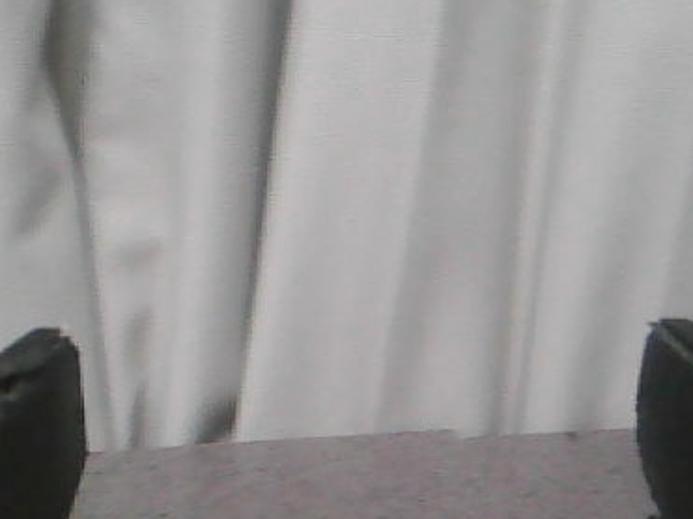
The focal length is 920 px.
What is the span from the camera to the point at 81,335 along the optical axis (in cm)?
53.6

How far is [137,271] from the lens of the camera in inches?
21.50

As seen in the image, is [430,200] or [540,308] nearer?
[430,200]

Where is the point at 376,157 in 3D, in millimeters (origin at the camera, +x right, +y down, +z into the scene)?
(17, -57, 515)

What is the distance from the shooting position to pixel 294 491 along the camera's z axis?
1.732 feet

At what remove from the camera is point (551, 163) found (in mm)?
564

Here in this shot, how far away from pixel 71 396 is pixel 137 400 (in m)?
0.471

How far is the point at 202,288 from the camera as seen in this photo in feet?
1.755

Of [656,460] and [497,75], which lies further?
[497,75]

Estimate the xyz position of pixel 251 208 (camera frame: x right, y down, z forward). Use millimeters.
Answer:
(-55, -30, 530)

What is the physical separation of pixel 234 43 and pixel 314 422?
23.8 centimetres

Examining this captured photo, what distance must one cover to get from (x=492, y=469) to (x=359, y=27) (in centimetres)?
27.1

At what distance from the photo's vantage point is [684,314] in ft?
1.917

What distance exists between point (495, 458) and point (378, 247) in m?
0.149

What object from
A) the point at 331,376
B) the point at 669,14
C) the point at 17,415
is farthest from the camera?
the point at 331,376

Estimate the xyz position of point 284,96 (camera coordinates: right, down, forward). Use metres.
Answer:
(-0.034, -0.091, 0.506)

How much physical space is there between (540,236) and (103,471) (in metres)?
0.294

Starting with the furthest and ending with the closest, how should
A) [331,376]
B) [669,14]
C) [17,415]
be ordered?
[331,376] > [669,14] > [17,415]

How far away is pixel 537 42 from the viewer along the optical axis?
0.541 meters

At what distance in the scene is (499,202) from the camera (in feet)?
1.837

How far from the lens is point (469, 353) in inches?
23.18

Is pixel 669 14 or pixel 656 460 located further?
pixel 669 14

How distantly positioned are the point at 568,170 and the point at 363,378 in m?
0.178
